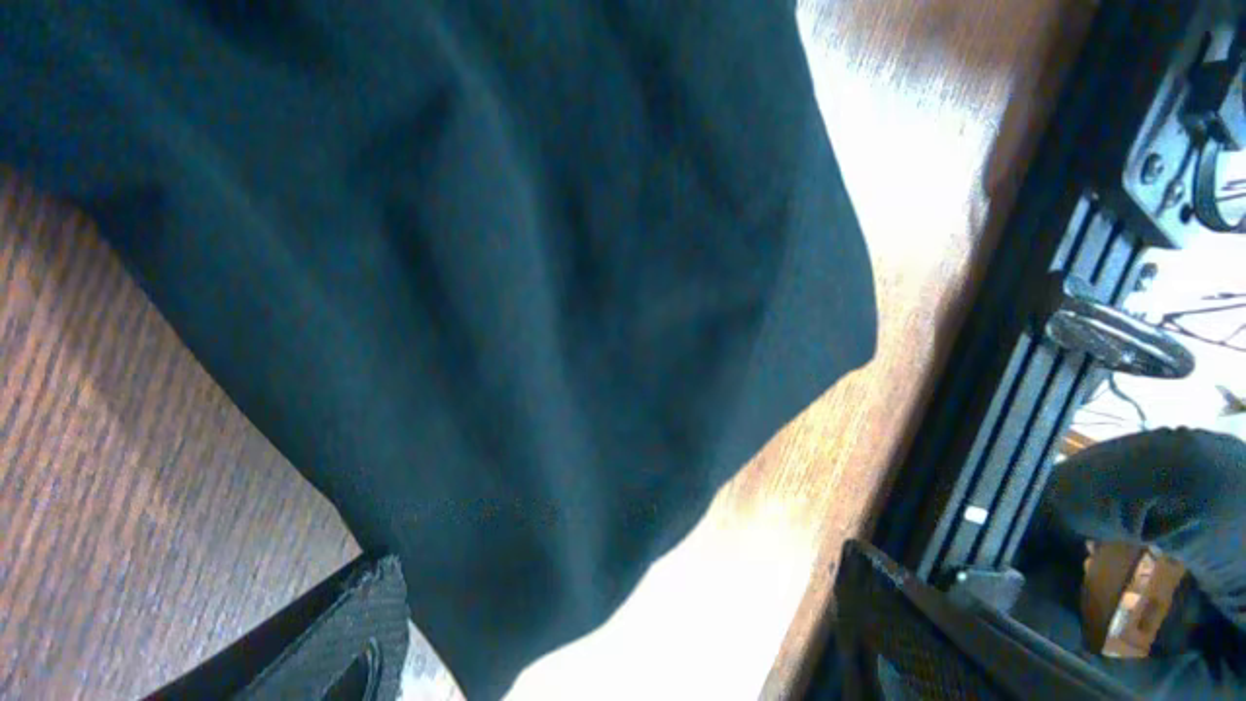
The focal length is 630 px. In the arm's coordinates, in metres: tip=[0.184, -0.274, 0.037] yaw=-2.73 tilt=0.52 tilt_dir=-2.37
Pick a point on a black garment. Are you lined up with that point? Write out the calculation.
Black garment: at (474, 213)
Where the gripper would land: (551, 496)
Error right in the image ~ -0.008 m
Error up in the image ~ 0.051 m
Image right, in the arm's axes = (cos(yaw), sin(yaw)) = (cos(-2.73), sin(-2.73)) = (-0.916, -0.400)
Image up, in the arm's axes = (-sin(yaw), cos(yaw)) = (0.400, -0.916)
Move = error right * image right + error up * image up = -0.008 * (-0.916, -0.400) + 0.051 * (0.400, -0.916) = (0.028, -0.044) m
Target = tip + move = (0.184, -0.274) + (0.028, -0.044) = (0.212, -0.318) m
Distance to move = sqrt(0.028**2 + (-0.044)**2) = 0.052 m
Lined up (within 0.02 m)? 0.052 >= 0.02, so no
